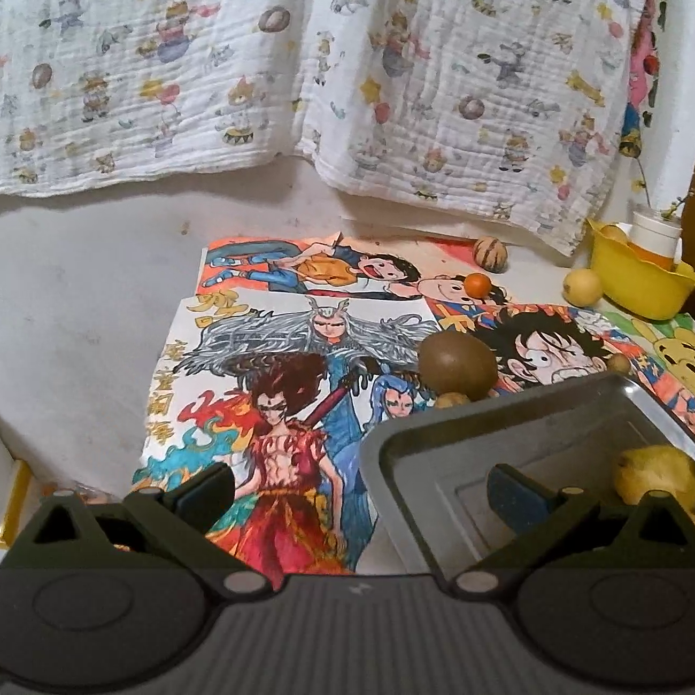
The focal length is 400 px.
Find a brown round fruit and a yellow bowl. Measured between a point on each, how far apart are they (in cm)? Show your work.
Brown round fruit: at (456, 363), depth ≈ 28.8 cm
Yellow bowl: at (655, 293), depth ≈ 45.2 cm
Offset in the image plane ≈ 37.2 cm
Depth offset = 45.2 - 28.8 = 16.4 cm
Straight-line distance = √(offset in the image plane² + depth offset²) = √(37.2² + 16.4²) = 40.7 cm
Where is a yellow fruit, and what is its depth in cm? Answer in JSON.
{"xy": [581, 285], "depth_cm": 47.0}
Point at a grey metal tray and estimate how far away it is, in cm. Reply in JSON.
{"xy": [426, 464], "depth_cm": 24.2}
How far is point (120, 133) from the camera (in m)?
0.357
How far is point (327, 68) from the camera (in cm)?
34.0
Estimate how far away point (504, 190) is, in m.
0.492
